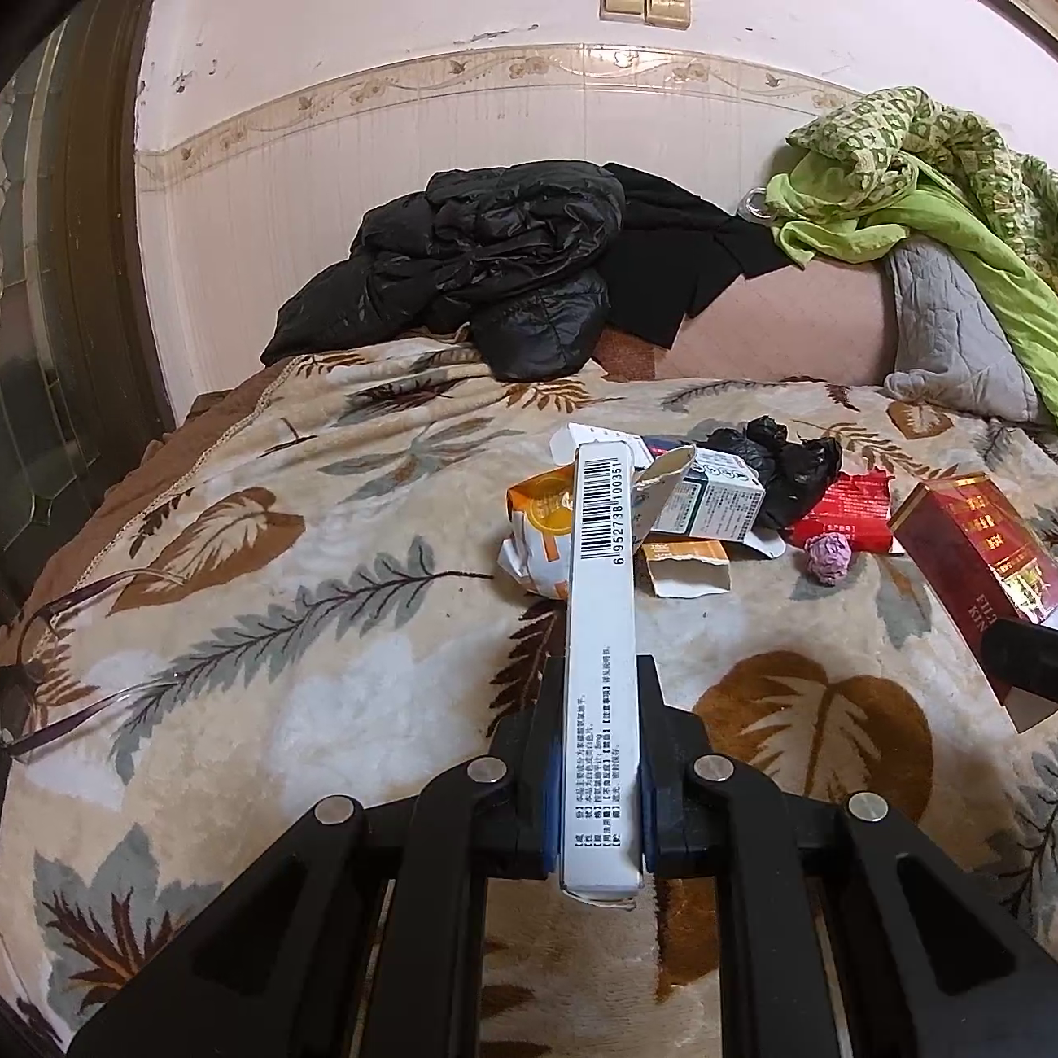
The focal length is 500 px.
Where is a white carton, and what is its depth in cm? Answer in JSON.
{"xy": [601, 703], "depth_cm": 9.1}
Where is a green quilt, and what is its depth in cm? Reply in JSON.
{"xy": [894, 163], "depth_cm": 54.1}
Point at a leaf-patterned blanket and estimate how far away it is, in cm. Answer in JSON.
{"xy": [334, 637], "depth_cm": 22.3}
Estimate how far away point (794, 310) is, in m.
0.632
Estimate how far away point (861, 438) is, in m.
0.448
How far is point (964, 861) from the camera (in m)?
0.124
